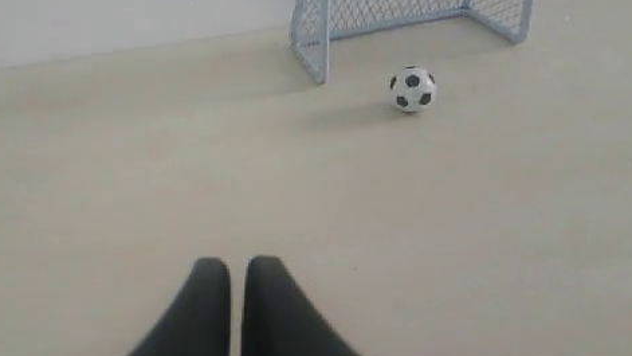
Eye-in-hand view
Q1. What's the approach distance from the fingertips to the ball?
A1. approximately 410 mm

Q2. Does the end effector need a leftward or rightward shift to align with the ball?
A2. right

